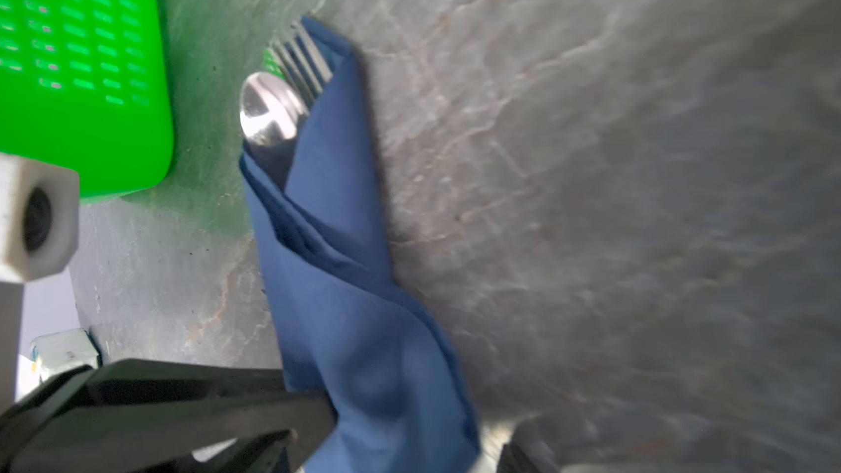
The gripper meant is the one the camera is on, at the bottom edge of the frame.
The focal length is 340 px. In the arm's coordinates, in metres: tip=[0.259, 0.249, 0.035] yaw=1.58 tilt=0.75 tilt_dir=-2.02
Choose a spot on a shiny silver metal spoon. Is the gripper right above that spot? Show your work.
Shiny silver metal spoon: pixel (273, 109)
Where the gripper would land: (408, 447)
Offset right in the image ~ -0.067 m
Offset up in the image ~ 0.103 m
Image right, in the arm's axes = (cos(yaw), sin(yaw)) = (cos(1.58), sin(1.58)) = (-0.009, 1.000)
Image up, in the arm's axes = (-sin(yaw), cos(yaw)) = (-1.000, -0.009)
Move = offset right * image right + offset up * image up = -0.067 * (-0.009, 1.000) + 0.103 * (-1.000, -0.009) = (-0.102, -0.068) m
New position = tip + move = (0.259, 0.249) + (-0.102, -0.068) = (0.157, 0.181) m
Distance to move = sqrt((-0.102)**2 + (-0.068)**2) = 0.123 m
Lined up (within 0.02 m)? 0.123 >= 0.02, so no
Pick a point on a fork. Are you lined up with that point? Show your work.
Fork: pixel (303, 64)
Where the gripper would land: (408, 447)
Offset right in the image ~ -0.060 m
Offset up in the image ~ 0.120 m
Image right, in the arm's axes = (cos(yaw), sin(yaw)) = (cos(1.58), sin(1.58)) = (-0.009, 1.000)
Image up, in the arm's axes = (-sin(yaw), cos(yaw)) = (-1.000, -0.009)
Move = offset right * image right + offset up * image up = -0.060 * (-0.009, 1.000) + 0.120 * (-1.000, -0.009) = (-0.119, -0.061) m
New position = tip + move = (0.259, 0.249) + (-0.119, -0.061) = (0.140, 0.188) m
Distance to move = sqrt((-0.119)**2 + (-0.061)**2) = 0.134 m
Lined up (within 0.02 m)? 0.134 >= 0.02, so no
